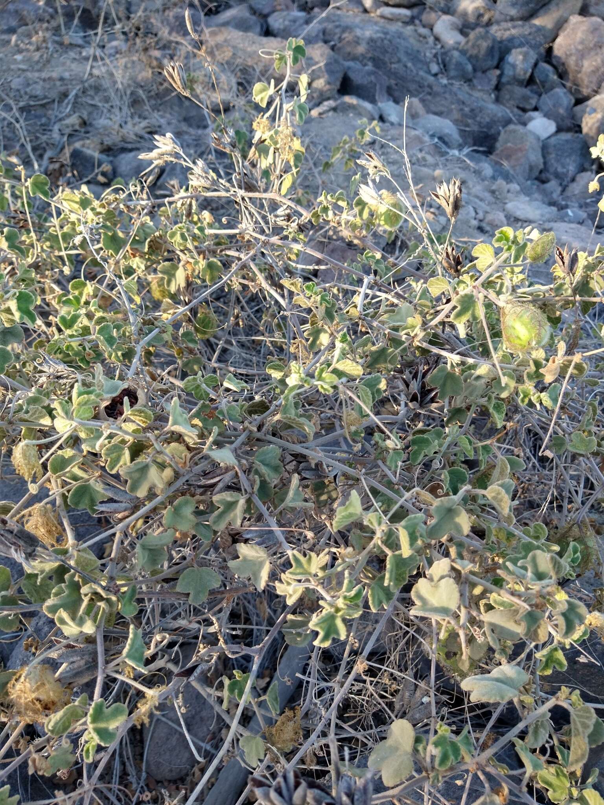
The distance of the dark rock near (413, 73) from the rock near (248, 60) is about 38 cm.
